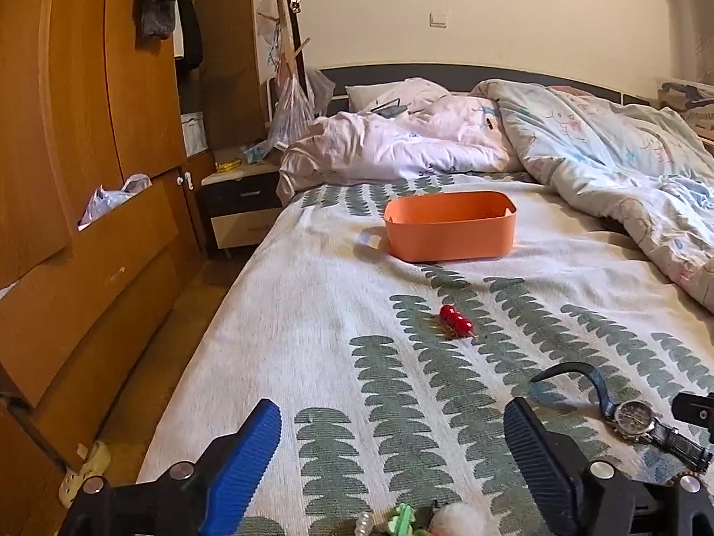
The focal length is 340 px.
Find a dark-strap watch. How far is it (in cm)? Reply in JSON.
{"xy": [634, 421], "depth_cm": 21.6}
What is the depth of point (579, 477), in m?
0.07
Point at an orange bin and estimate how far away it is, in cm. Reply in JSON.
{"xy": [459, 225], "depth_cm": 44.7}
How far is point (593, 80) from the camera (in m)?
1.34
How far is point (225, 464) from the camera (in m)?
0.07
